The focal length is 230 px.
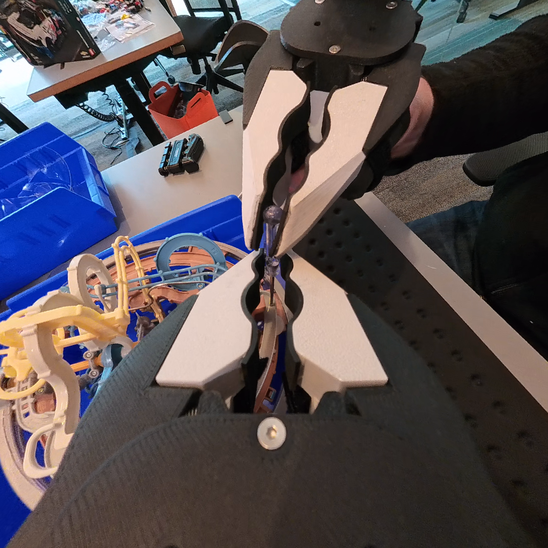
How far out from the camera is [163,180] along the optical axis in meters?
0.426

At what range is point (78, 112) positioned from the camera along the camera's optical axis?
2.402 meters

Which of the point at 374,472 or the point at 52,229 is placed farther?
the point at 52,229

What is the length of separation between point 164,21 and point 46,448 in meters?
1.786

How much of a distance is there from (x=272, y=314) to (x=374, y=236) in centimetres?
16.6

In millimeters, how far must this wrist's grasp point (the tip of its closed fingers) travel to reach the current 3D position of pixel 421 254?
214

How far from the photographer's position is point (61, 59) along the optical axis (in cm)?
113.1

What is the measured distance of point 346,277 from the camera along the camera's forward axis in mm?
256

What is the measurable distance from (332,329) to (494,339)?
24.4 centimetres

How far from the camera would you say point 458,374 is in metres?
0.196

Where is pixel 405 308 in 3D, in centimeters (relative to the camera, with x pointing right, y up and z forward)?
(13.0, -3.4, 22.7)

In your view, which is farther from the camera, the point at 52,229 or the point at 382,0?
the point at 52,229

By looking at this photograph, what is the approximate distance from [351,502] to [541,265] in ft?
1.062

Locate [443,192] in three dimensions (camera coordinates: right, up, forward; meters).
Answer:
(0.884, 0.422, 1.196)

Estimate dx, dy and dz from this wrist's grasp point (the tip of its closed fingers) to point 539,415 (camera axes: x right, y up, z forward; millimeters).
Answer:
(201, -123, 23)

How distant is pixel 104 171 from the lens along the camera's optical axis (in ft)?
1.561

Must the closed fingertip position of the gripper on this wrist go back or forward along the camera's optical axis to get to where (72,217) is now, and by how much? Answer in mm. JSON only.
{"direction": "forward", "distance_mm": 176}

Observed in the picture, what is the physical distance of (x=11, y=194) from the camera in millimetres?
419

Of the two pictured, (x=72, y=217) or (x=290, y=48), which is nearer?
(x=290, y=48)

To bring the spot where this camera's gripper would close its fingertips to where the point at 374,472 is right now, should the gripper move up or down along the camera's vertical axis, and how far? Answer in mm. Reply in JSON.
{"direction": "down", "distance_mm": 53}

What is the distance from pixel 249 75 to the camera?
131 mm

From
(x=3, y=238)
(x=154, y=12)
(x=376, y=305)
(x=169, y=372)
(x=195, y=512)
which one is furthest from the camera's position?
(x=154, y=12)

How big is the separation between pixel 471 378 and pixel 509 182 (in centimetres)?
25.5

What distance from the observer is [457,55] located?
1.673 meters

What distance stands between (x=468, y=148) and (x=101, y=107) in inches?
129.29

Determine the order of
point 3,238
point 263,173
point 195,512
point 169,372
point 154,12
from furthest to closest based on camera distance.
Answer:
point 154,12, point 3,238, point 263,173, point 169,372, point 195,512

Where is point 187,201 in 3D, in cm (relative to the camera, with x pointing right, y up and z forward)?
(-14.5, 12.2, 38.8)
